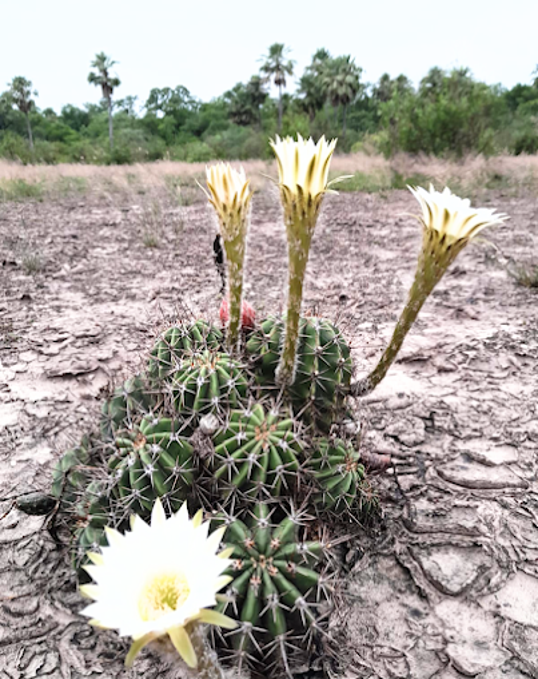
(1) If I'm looking through this camera, how far away is the open white bloom at (158, 580)?
(A) 4484 millimeters
(B) 943 millimeters
(C) 2056 millimeters
(D) 432 millimeters
Solution: D
(2) In this image, is the open white bloom at (158, 580) narrower than 56 millimeters?
(A) Yes
(B) No
Solution: B
(3) Quick check: width of the cactus cluster at (231, 469)?
(A) 562 millimeters
(B) 396 millimeters
(C) 279 millimeters
Solution: C
